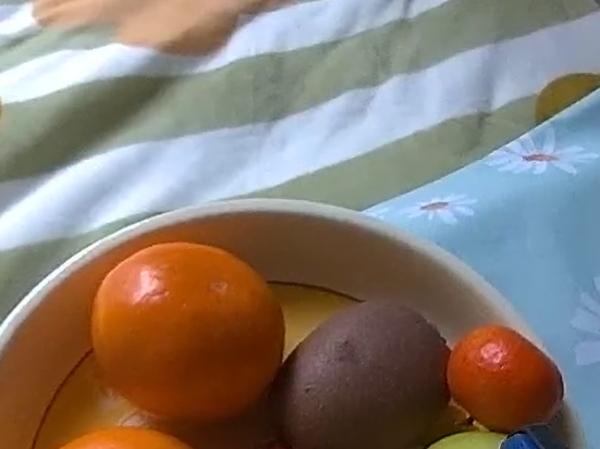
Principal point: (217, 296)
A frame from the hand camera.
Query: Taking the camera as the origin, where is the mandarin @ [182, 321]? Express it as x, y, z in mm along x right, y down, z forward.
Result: (-10, 25, 190)
